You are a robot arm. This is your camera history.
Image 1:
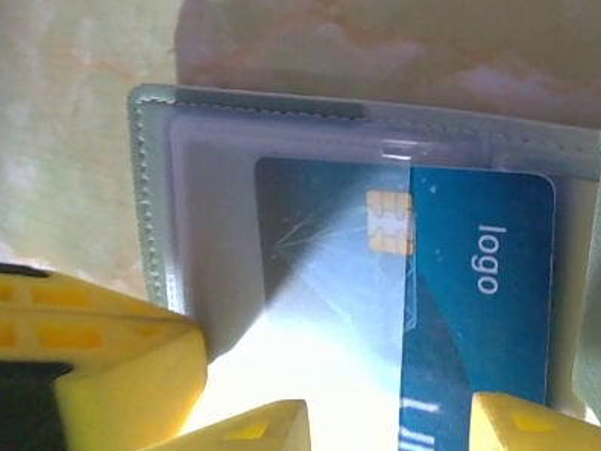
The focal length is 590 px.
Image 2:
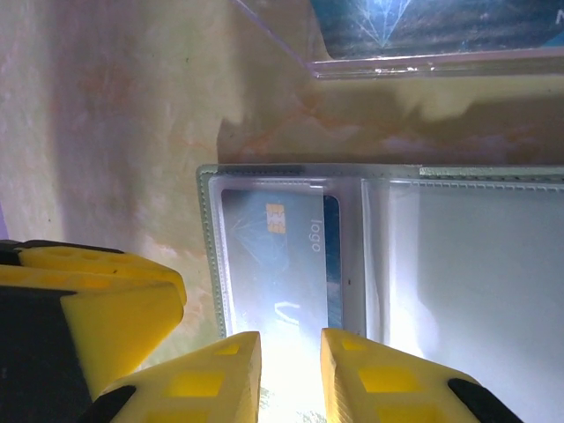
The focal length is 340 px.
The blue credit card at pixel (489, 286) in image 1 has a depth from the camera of 0.09 meters.
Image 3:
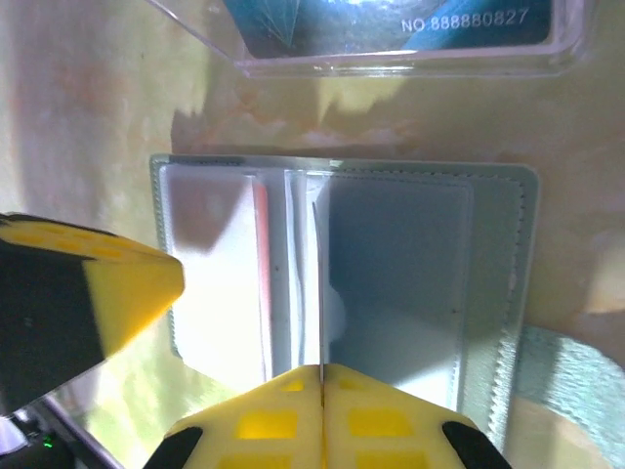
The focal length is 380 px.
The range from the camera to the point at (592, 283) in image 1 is 0.09 meters.
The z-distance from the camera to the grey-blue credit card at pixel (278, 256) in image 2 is 0.13 meters.
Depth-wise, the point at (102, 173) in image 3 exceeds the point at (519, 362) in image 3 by 0.12 meters.
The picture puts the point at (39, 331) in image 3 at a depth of 0.12 meters.
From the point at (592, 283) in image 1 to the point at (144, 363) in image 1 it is 0.08 meters.
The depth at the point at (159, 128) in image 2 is 0.18 meters.
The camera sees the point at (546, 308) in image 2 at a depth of 0.08 meters.
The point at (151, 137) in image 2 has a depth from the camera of 0.19 meters.
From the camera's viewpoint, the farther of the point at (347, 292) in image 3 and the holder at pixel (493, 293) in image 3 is the point at (347, 292) in image 3.
